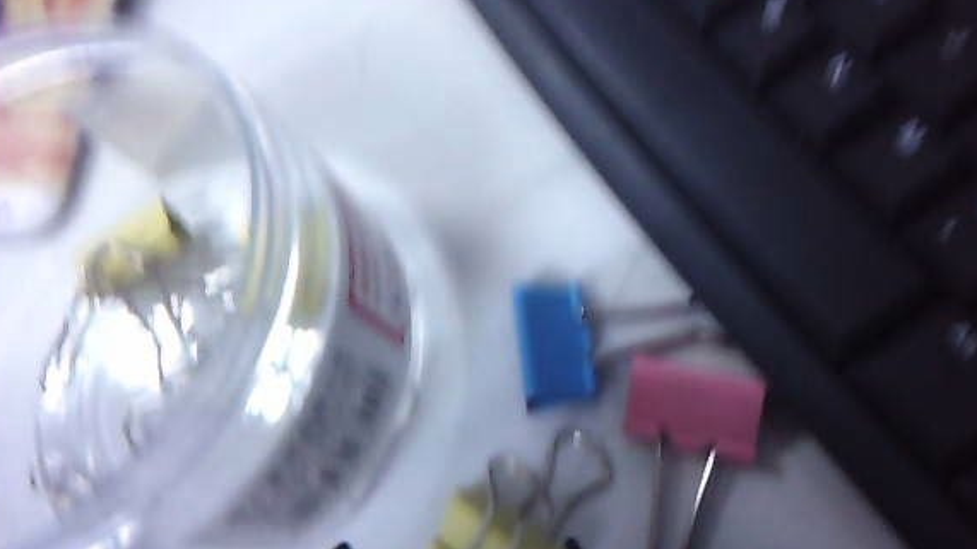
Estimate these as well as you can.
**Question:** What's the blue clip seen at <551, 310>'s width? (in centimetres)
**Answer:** 1.5 cm

